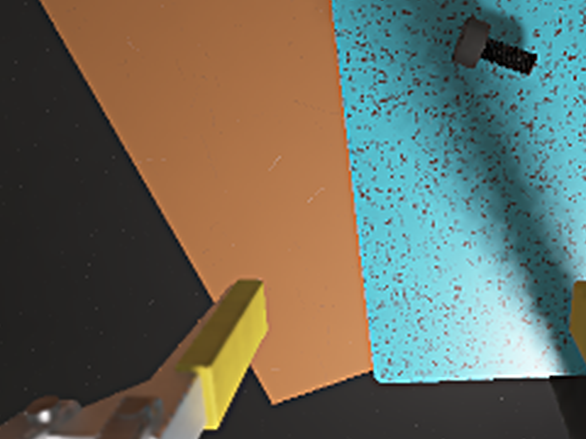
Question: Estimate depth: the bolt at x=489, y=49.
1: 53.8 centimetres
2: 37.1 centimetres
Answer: 2: 37.1 centimetres

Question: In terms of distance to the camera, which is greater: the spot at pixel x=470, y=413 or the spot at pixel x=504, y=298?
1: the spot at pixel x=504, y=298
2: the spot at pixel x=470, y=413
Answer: 2: the spot at pixel x=470, y=413

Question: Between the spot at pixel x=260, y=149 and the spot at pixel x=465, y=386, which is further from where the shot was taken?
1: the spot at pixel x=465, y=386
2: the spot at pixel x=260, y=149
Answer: 1: the spot at pixel x=465, y=386

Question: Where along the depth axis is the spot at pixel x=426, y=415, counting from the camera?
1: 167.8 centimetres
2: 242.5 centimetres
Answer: 1: 167.8 centimetres

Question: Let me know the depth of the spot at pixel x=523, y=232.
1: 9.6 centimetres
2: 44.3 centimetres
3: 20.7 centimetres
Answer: 2: 44.3 centimetres

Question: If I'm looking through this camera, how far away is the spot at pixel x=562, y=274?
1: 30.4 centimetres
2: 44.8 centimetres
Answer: 2: 44.8 centimetres

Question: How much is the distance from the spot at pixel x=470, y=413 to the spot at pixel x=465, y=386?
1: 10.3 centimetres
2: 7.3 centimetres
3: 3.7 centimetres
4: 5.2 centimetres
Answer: 1: 10.3 centimetres

